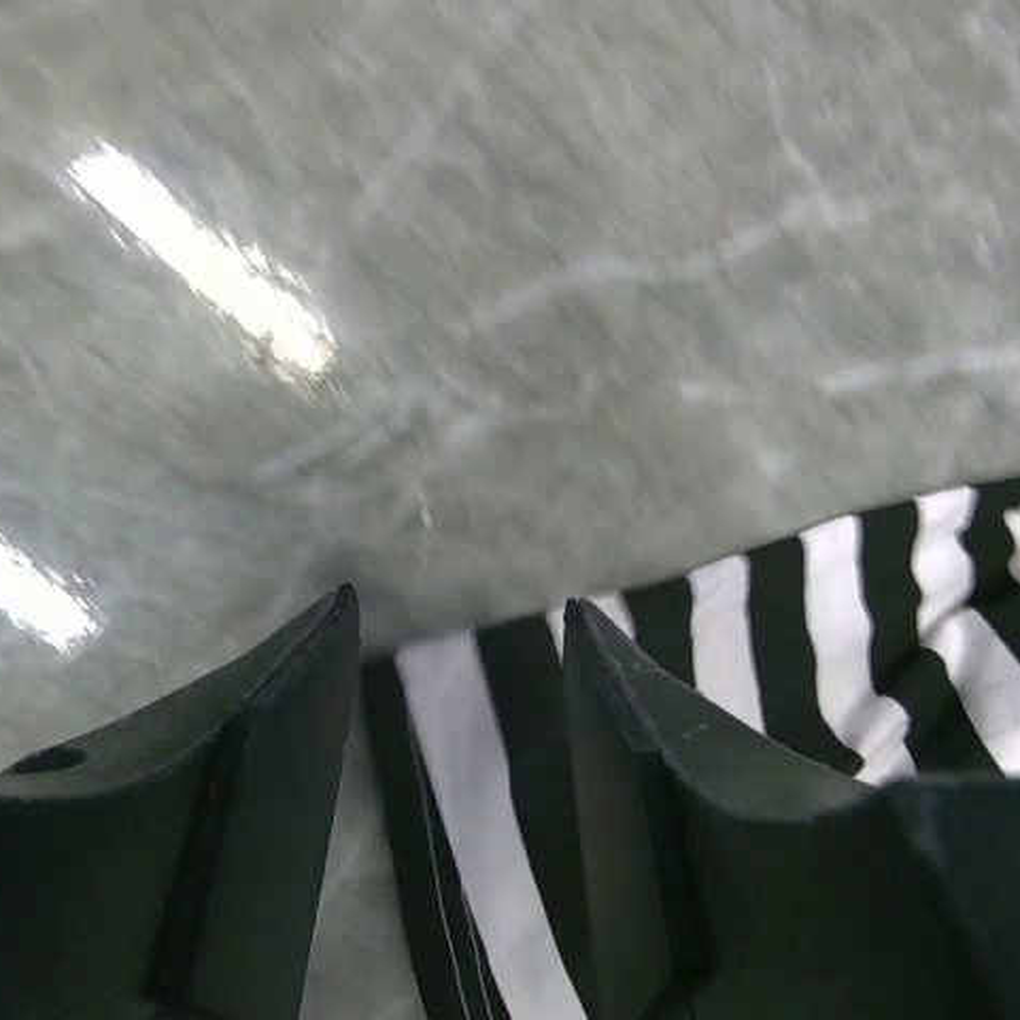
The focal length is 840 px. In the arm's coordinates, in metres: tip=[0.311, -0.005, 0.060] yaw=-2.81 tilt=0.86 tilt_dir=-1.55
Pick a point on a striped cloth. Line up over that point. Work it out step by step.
Striped cloth: pixel (974, 627)
Going straight down, the gripper lands at: (397, 574)
Offset right in the image ≈ 0.171 m
Offset up in the image ≈ -0.021 m
Image right, in the arm's axes = (cos(yaw), sin(yaw)) = (cos(-2.81), sin(-2.81)) = (-0.946, -0.326)
Image up, in the arm's axes = (-sin(yaw), cos(yaw)) = (0.326, -0.946)
Move = offset right × image right + offset up × image up = 0.171 × (-0.946, -0.326) + (-0.021) × (0.326, -0.946) = (-0.169, -0.036) m
New position = tip + move = (0.311, -0.005) + (-0.169, -0.036) = (0.142, -0.041) m
Length of the move = √((-0.169)² + (-0.036)²) = 0.173 m
Lined up to begin with (within 0.02 m)? 0.173 ≥ 0.02, so no
